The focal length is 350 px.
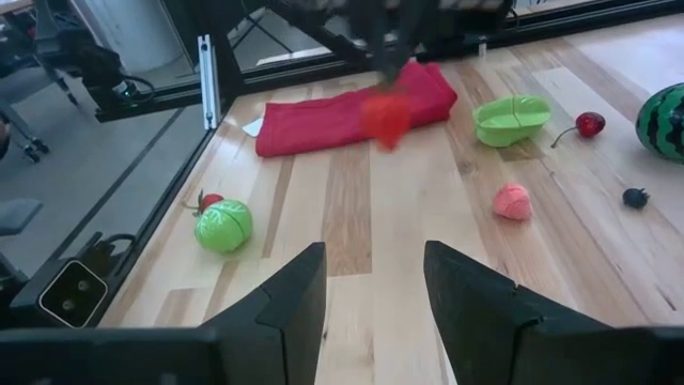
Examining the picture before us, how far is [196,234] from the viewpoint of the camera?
0.301 meters

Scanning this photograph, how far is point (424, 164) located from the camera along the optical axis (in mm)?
358

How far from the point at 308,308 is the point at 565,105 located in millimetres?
424

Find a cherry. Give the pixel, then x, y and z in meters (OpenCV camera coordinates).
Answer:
(584, 125), at (0.232, -0.067, 0.333)

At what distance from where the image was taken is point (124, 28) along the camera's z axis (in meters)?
3.285

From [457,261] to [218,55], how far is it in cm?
57.9

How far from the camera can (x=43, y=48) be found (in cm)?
54.4

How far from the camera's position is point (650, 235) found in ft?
0.803

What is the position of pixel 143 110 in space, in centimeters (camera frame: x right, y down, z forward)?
(-37.0, -15.6, 63.8)

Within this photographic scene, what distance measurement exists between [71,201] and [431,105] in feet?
7.951

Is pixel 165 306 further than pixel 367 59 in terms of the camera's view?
No

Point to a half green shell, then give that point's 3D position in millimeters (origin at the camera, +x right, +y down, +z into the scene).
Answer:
[510, 118], at (161, -74, 335)

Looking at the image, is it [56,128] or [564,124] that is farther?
[56,128]

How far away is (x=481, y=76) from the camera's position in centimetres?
48.2

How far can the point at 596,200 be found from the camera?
0.912 ft

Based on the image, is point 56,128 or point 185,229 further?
point 56,128

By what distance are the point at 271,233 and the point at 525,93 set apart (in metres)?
0.345

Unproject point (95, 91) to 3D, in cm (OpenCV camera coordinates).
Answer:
(-44.3, -18.5, 61.4)

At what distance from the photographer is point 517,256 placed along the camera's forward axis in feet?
0.836
